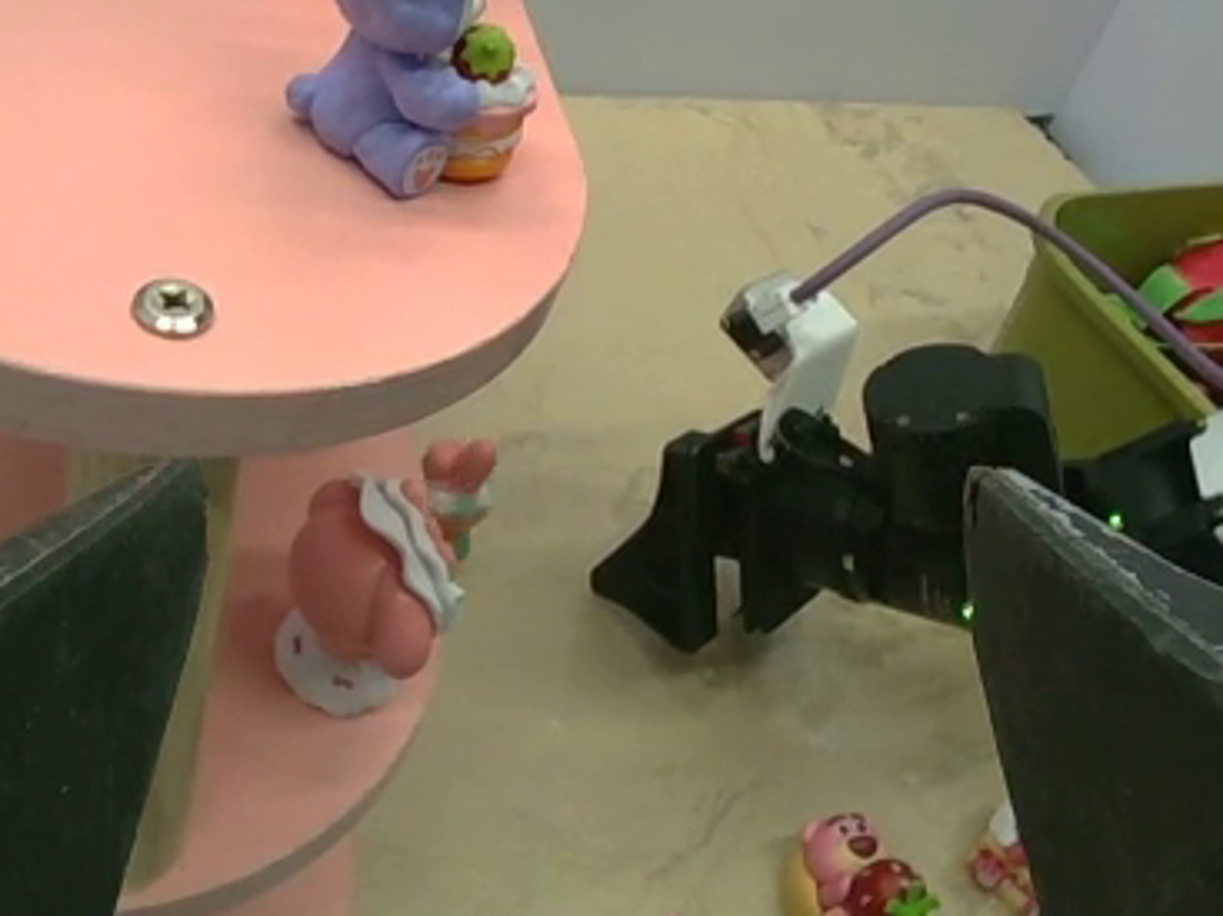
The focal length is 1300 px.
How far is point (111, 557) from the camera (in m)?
0.121
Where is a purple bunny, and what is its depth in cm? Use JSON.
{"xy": [388, 101], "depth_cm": 25.7}
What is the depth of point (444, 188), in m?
0.270
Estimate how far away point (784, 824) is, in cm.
58.6
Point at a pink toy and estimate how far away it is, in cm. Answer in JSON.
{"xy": [381, 541], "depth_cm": 32.9}
